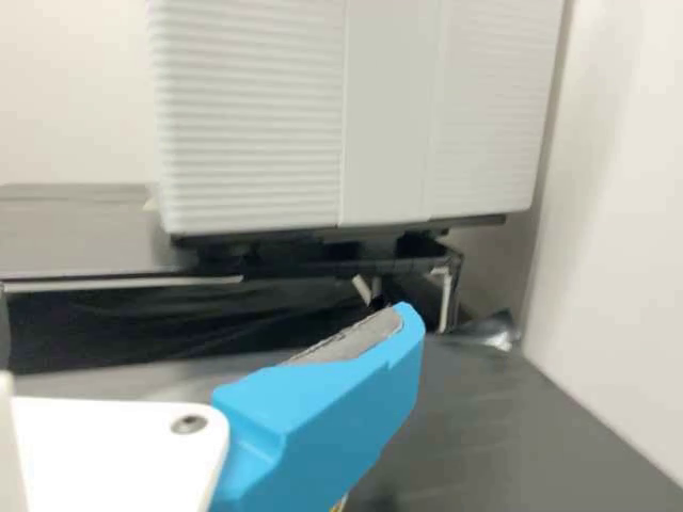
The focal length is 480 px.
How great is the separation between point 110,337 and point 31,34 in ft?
2.117

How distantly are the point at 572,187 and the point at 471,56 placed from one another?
15.6 cm

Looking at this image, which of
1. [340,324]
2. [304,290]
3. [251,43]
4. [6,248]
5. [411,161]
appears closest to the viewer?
[251,43]

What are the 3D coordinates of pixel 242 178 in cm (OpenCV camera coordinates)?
(-7.2, -5.6, 35.2)

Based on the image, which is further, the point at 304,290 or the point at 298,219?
the point at 304,290

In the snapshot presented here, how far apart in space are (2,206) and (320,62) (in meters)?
0.596

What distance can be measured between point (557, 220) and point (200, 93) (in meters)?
0.337

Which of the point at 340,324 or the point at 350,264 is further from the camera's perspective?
the point at 340,324

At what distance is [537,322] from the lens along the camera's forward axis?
50.1 centimetres

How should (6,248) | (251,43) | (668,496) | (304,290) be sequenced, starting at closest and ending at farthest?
(668,496), (251,43), (6,248), (304,290)

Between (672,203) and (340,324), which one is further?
(340,324)

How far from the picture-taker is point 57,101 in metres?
0.963

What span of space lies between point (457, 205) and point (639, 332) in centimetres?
17.7

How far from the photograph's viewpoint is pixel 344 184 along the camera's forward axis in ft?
1.238

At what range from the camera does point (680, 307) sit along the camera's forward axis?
0.353 meters

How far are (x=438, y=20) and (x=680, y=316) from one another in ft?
0.922

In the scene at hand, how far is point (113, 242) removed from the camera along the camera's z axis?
1.641 ft

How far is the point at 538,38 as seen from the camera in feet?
1.268

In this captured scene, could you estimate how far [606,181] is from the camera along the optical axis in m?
0.405

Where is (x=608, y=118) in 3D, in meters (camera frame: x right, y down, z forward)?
(0.220, -0.112, 0.397)

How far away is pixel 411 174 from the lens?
392 mm

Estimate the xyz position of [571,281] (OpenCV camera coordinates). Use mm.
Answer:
(215, 24, 453)

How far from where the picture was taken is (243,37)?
1.064 feet
